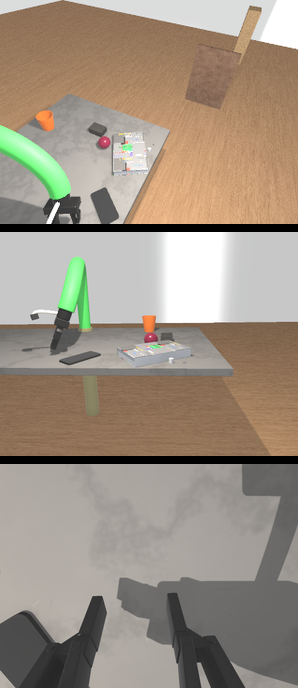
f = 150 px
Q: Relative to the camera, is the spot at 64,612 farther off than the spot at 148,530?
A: yes
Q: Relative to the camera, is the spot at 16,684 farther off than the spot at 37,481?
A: yes
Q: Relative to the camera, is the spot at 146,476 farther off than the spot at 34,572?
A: no
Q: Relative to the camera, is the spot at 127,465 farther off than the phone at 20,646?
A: no
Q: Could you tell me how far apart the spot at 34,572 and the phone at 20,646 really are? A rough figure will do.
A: approx. 87 mm
